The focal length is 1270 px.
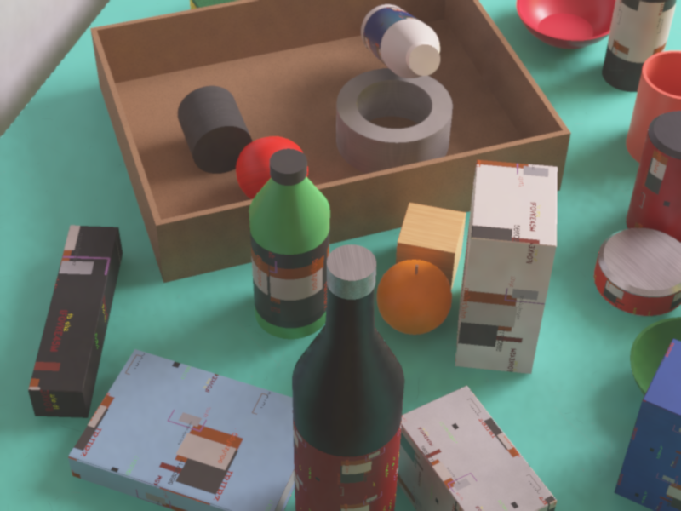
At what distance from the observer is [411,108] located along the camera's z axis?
51.52 inches

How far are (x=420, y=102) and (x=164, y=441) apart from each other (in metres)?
0.472

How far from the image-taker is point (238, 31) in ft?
4.462

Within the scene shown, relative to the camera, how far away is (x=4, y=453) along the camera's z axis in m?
1.032

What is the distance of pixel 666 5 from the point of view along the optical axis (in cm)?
128.2

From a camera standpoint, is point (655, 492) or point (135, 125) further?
point (135, 125)

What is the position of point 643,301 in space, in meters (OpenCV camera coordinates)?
(0.269, 0.041, 1.123)

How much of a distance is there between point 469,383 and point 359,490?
0.756 ft

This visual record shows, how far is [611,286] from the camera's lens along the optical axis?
3.715 ft

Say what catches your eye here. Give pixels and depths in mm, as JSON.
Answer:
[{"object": "bottle", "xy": [401, 42], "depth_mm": 1219}]

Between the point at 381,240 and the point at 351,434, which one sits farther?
the point at 381,240

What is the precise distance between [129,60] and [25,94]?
0.166m

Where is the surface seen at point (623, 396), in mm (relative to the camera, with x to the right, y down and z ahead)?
(241, 120, 1080)

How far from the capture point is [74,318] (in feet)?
3.555

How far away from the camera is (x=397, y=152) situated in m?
1.233

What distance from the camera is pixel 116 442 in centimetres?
100.9

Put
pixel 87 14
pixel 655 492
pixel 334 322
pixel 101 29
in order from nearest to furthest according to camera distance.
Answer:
pixel 334 322 → pixel 655 492 → pixel 101 29 → pixel 87 14

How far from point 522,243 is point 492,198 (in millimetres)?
52
